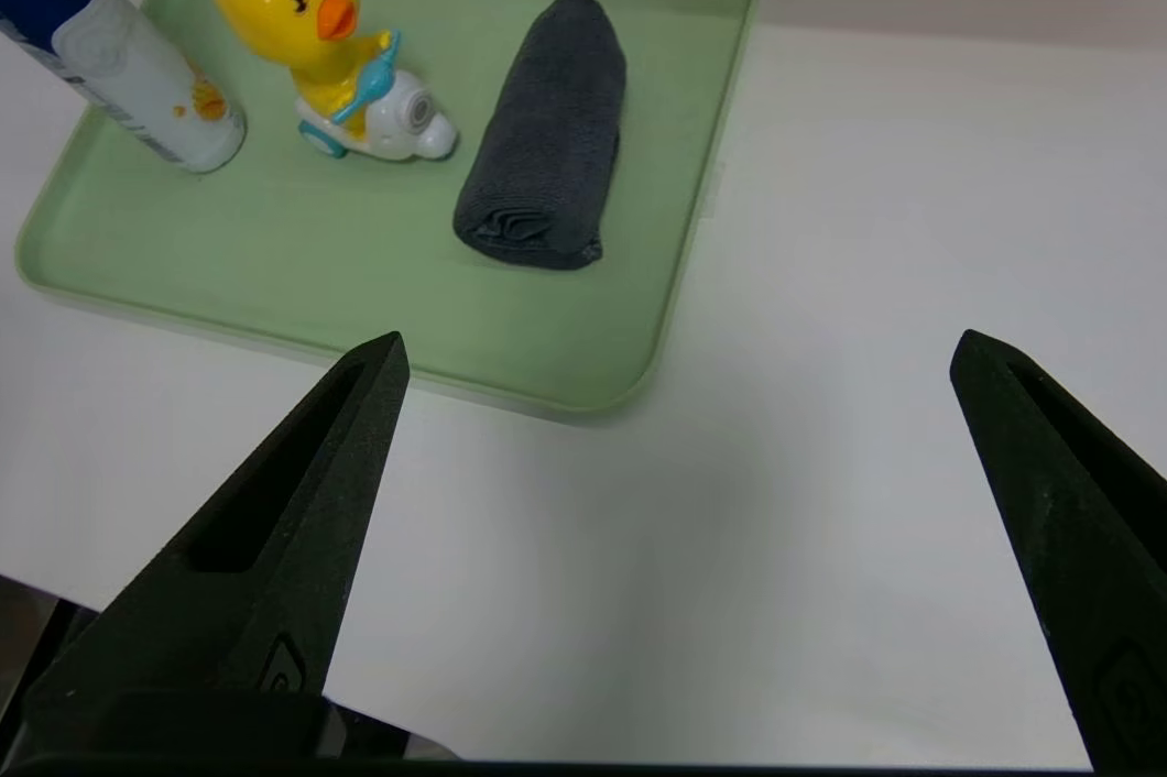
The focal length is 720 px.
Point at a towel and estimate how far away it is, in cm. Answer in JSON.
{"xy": [534, 195], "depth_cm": 28.7}
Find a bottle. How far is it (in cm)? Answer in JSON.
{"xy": [74, 24], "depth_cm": 30.4}
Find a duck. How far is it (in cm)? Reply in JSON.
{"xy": [294, 21], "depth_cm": 28.2}
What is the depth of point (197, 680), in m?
0.061
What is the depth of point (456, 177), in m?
0.360
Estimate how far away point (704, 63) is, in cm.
35.0
